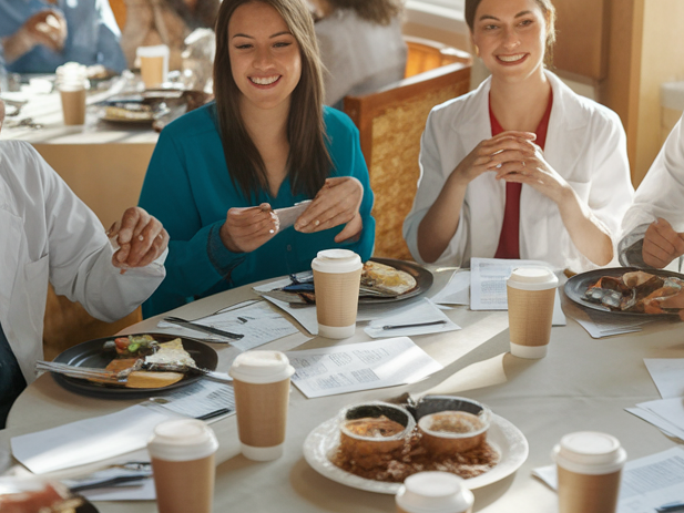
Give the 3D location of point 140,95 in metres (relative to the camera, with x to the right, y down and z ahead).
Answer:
(-0.78, -0.62, 4.32)

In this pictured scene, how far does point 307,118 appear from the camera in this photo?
107 inches

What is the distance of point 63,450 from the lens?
1654mm

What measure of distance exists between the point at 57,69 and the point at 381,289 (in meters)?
3.02

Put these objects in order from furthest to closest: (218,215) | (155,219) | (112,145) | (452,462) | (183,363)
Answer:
(112,145) → (218,215) → (155,219) → (183,363) → (452,462)

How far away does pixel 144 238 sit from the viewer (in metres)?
2.26

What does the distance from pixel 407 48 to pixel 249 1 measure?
208 centimetres

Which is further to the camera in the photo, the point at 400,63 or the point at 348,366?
the point at 400,63

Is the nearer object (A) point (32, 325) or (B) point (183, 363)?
(B) point (183, 363)

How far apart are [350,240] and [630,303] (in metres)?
0.78

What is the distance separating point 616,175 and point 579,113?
0.20m

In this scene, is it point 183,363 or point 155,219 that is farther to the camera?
point 155,219

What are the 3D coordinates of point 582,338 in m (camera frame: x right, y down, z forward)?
(0.45, 0.16, 2.06)

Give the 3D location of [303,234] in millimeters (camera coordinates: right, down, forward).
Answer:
(-93, -54, 2707)

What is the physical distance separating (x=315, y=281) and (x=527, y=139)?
0.76 m

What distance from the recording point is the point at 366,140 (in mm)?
3584

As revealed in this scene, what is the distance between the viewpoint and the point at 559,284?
233cm

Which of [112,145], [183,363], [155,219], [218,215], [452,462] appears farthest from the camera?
[112,145]

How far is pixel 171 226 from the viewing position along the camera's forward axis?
8.90ft

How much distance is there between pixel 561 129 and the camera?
2929 millimetres

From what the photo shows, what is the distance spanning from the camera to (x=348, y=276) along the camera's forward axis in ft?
6.69

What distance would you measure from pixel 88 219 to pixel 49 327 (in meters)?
0.35

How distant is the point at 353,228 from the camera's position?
8.65 feet
